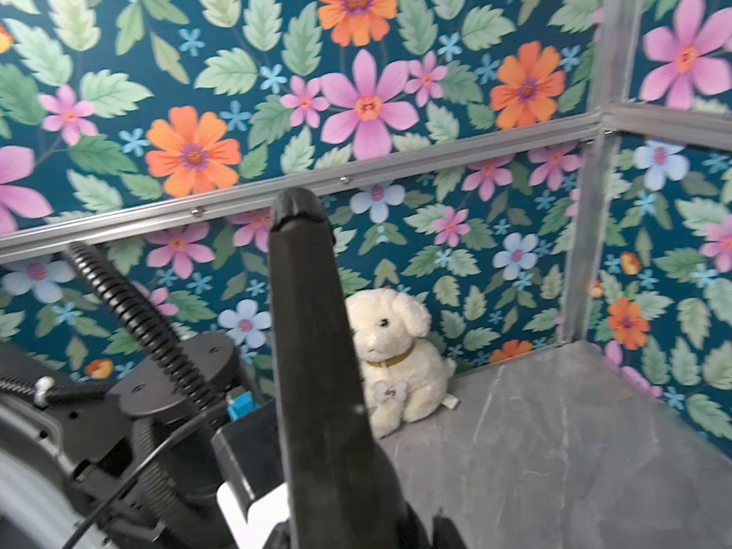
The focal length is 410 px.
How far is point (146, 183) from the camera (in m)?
0.554
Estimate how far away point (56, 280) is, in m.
0.586
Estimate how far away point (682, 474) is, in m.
0.571
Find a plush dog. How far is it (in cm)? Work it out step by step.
Location: (405, 369)
Opposite edges: (391, 289), (418, 419)
Span in the image = √((418 − 391)² + (419 − 289)²) = 133 px
Actual span ≈ 21.1 cm
Distance = focal length × actual span / span in the image = 410 × 21.1 / 133 = 65.0 cm
